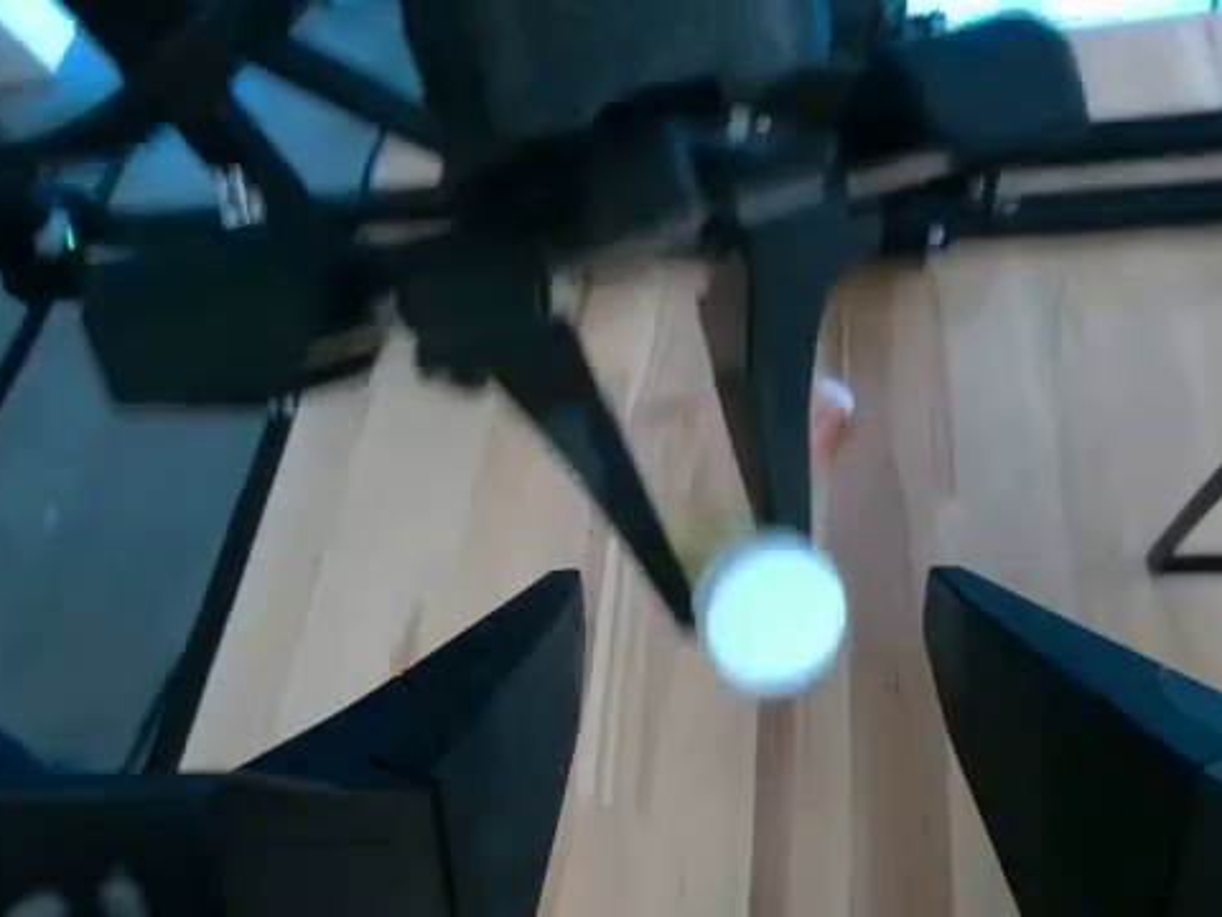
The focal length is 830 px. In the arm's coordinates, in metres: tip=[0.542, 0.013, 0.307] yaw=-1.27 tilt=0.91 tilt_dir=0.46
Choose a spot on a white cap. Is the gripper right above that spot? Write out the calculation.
White cap: pixel (762, 576)
Going straight down, the gripper lands at: (845, 845)
Offset right in the image ≈ -0.003 m
Offset up in the image ≈ 0.015 m
Image right, in the arm's axes = (cos(yaw), sin(yaw)) = (cos(-1.27), sin(-1.27)) = (0.296, -0.955)
Image up, in the arm's axes = (-sin(yaw), cos(yaw)) = (0.955, 0.296)
Move = offset right × image right + offset up × image up = -0.003 × (0.296, -0.955) + 0.015 × (0.955, 0.296) = (0.013, 0.007) m
New position = tip + move = (0.542, 0.013) + (0.013, 0.007) = (0.555, 0.020) m
Distance to move = √(0.013² + 0.007²) = 0.015 m
Lined up (within 0.02 m)? 0.015 < 0.02, so yes
